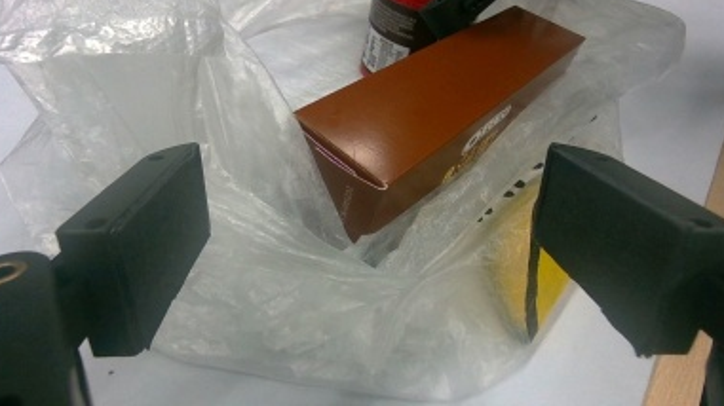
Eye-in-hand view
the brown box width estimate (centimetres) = 5.8
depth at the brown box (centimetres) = 16.0
